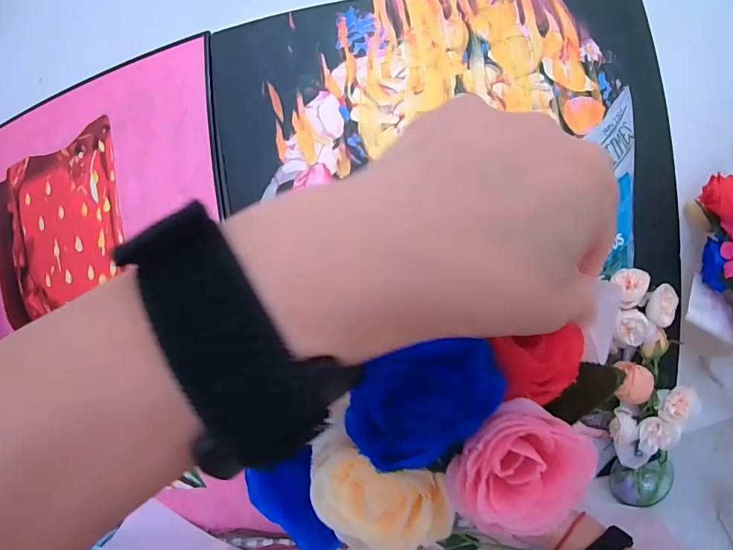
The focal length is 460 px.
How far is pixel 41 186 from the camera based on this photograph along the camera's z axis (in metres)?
0.436

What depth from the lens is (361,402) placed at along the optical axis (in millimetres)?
162

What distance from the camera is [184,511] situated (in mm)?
470

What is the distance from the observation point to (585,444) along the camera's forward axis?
14.9 cm

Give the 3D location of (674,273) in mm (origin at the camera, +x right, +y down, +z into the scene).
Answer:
(326, -4, 409)

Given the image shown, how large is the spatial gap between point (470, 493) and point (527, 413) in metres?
0.036

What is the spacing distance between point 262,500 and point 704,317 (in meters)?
0.432

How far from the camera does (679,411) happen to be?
351 millimetres

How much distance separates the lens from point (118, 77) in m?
0.418

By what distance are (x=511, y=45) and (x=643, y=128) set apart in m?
0.160

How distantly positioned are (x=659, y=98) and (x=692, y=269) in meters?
0.189

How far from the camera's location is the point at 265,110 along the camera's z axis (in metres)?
0.418

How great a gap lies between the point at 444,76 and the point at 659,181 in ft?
0.802

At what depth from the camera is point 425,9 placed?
0.386m

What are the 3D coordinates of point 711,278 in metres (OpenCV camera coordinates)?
(0.338, 0.001, 0.357)

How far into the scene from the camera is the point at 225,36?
1.332ft

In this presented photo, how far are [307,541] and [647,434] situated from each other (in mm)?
344

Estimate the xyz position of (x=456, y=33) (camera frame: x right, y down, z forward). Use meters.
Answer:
(0.082, -0.231, 0.387)
